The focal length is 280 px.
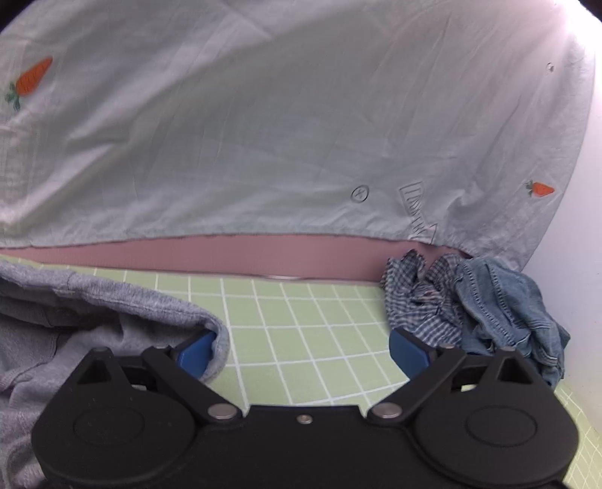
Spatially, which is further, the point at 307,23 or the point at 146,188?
the point at 146,188

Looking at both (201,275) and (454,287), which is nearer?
(201,275)

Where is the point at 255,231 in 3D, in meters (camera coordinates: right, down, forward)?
(-0.063, -0.036, 0.339)

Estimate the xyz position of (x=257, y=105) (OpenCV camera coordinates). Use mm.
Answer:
(-51, -159, 252)

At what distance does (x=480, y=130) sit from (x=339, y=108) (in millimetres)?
252

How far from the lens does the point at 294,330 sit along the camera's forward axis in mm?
294

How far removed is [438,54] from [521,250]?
439 millimetres

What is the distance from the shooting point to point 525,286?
0.394m

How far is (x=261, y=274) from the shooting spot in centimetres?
35.5

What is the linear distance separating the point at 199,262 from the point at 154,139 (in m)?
0.151

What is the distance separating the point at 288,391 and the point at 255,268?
0.168 meters

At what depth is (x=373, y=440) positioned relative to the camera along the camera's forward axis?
47 millimetres

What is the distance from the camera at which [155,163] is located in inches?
9.81

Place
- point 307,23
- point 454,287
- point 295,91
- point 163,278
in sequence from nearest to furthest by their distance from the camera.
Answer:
1. point 307,23
2. point 295,91
3. point 163,278
4. point 454,287

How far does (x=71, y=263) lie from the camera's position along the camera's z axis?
235 mm

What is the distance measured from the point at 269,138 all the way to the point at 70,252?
26.4cm

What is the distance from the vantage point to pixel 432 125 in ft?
1.074

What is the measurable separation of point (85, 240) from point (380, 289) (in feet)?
1.354

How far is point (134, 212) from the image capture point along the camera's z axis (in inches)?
10.43

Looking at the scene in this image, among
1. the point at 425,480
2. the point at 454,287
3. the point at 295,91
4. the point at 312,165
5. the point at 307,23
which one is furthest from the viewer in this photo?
the point at 454,287

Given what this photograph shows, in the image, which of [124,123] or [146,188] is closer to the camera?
[124,123]

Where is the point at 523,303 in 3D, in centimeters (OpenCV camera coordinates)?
(34.0, 6.6, 34.2)

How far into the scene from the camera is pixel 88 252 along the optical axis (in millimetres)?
246
